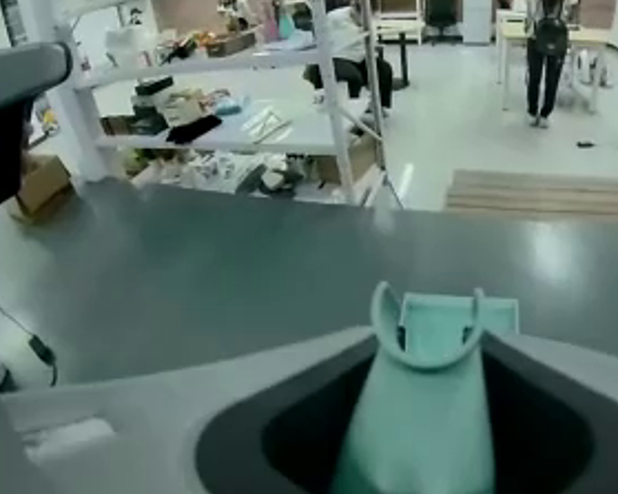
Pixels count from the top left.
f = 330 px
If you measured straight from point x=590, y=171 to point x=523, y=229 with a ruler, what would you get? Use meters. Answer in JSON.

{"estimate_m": 1.26}

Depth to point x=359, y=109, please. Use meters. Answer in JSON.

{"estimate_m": 1.80}

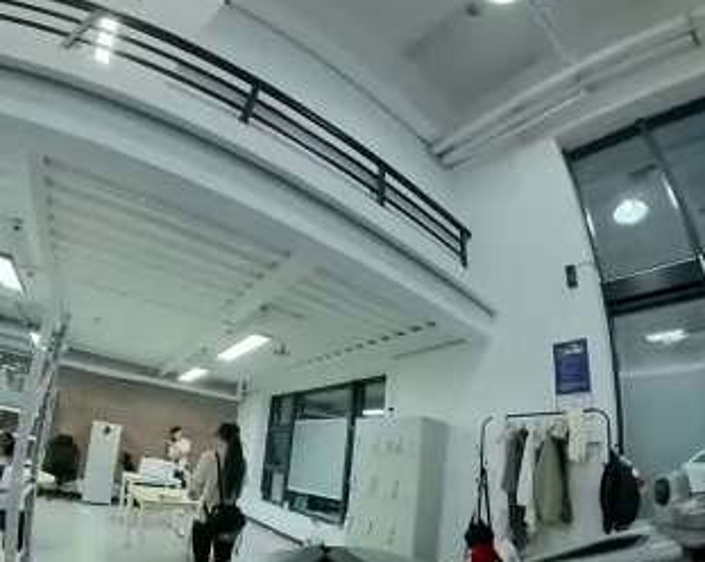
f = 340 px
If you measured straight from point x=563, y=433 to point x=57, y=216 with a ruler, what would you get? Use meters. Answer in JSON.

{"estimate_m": 4.26}

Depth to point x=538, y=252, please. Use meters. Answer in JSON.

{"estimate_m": 3.42}

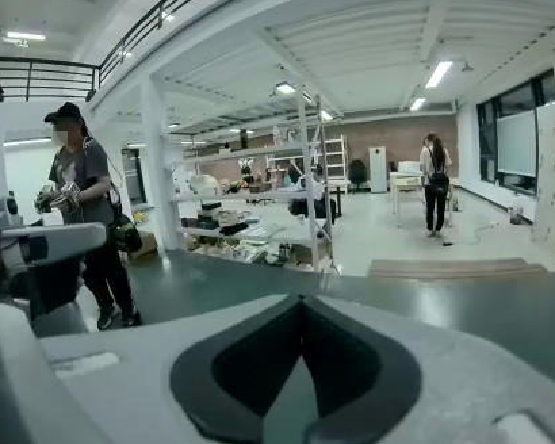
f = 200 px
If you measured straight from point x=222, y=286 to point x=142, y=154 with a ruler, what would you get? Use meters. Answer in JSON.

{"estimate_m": 6.87}

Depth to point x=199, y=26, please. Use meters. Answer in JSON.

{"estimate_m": 1.53}

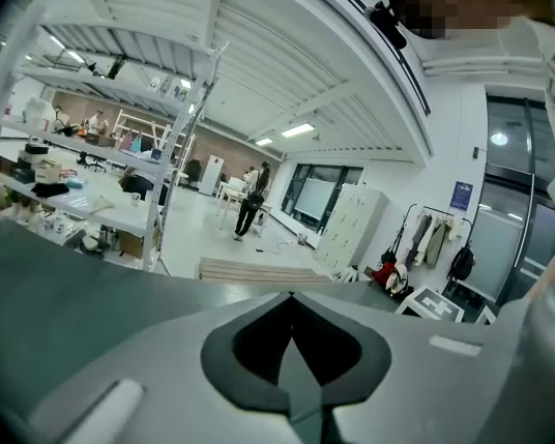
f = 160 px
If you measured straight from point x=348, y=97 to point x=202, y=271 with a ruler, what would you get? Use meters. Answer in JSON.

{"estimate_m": 3.11}

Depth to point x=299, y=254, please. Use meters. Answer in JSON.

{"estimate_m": 3.51}

